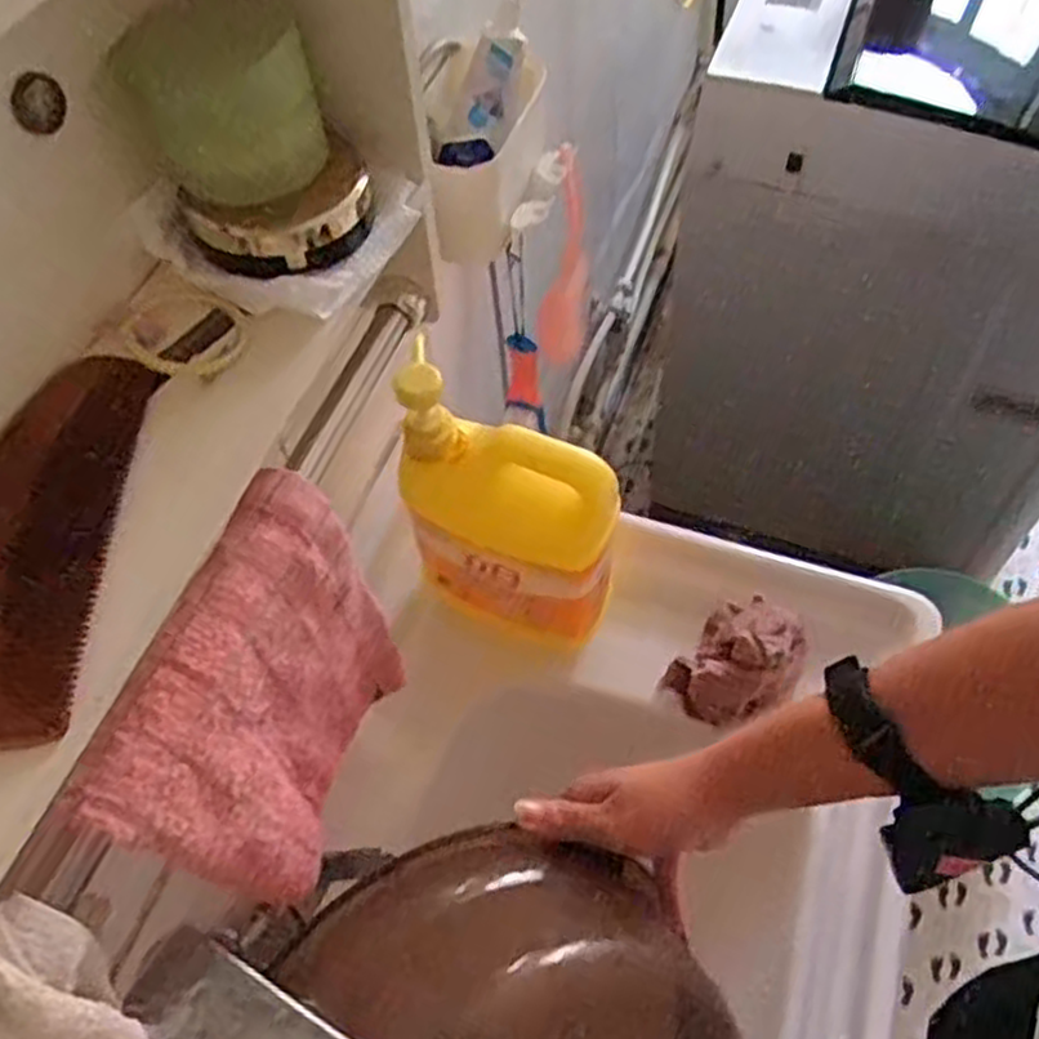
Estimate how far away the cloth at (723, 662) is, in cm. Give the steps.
Endpoints: (784, 610), (695, 722)
True size ≈ 11.1 cm
Apparent size = √((784 − 695)² + (722 − 610)²) = 143 px
Focal length ≈ 920 px
Depth = focal length × true size / apparent size = 920 × 11.1 / 143 = 71.4 cm
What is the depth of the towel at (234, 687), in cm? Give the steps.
Endpoints: (309, 481), (125, 847)
True size ≈ 20.7 cm
Apparent size = √((309 − 125)² + (847 − 481)²) = 410 px
Depth = focal length × true size / apparent size = 920 × 20.7 / 410 = 46.4 cm
